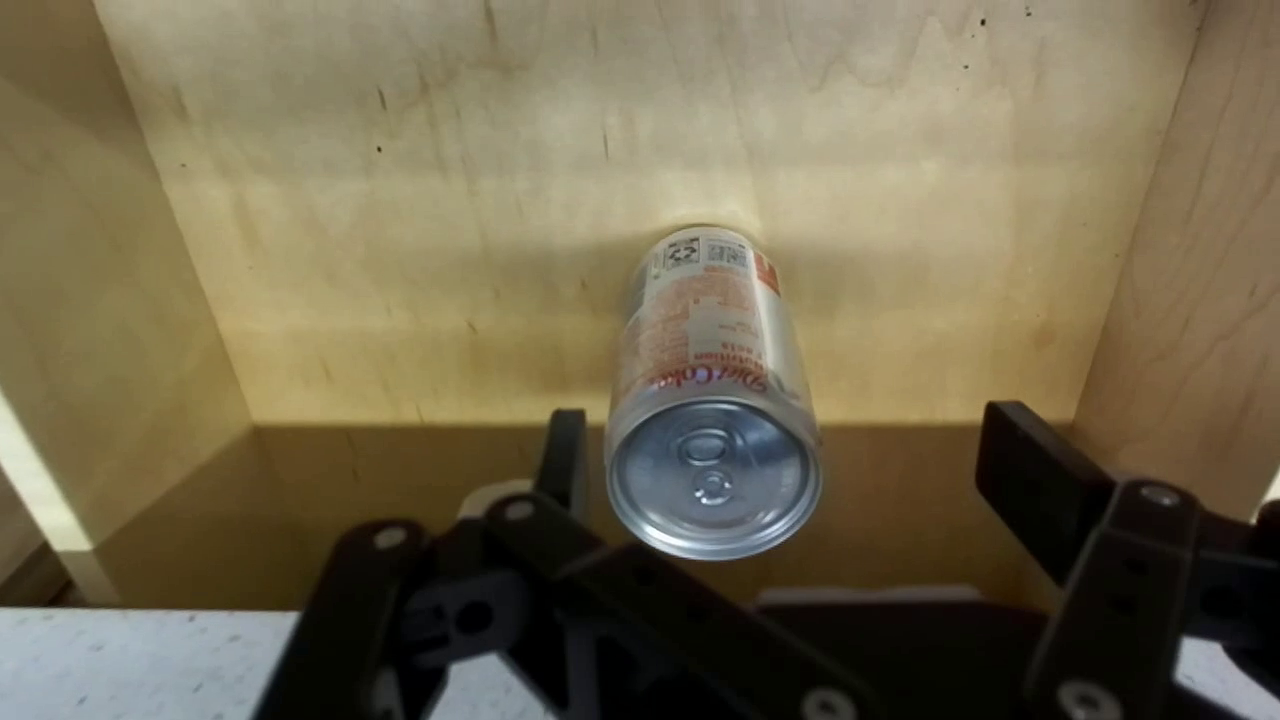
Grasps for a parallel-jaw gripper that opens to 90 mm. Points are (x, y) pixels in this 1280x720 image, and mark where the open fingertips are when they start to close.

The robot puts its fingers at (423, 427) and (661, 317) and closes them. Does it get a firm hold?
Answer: No

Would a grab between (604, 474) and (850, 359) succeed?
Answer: Yes

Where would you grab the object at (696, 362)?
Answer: [[580, 416], [850, 403]]

